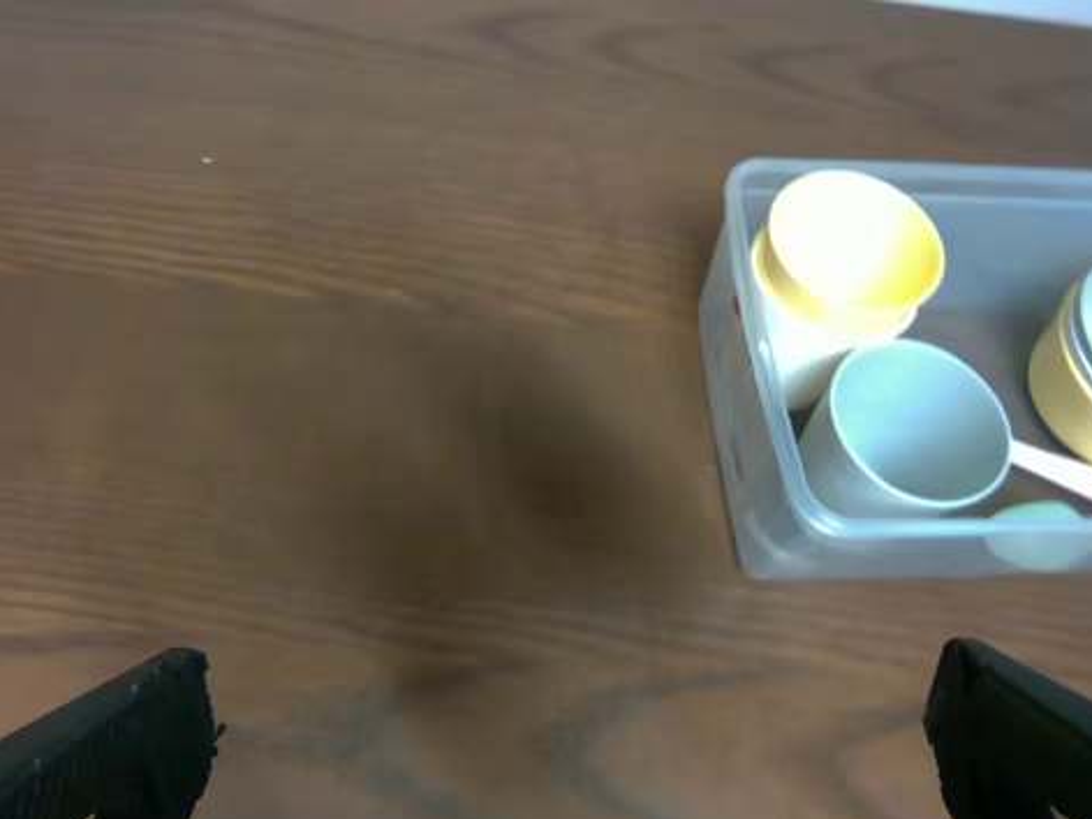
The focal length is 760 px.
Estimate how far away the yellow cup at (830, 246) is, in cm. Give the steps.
True size ~ 7.1 cm
Endpoints: (771, 246), (942, 246)
Size in pixels = 942 - 771 = 171 px
Depth = focal length * true size / size in pixels = 760 * 7.1 / 171 = 31.6 cm
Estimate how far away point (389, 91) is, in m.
0.49
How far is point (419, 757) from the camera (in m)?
0.31
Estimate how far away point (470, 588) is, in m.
0.34
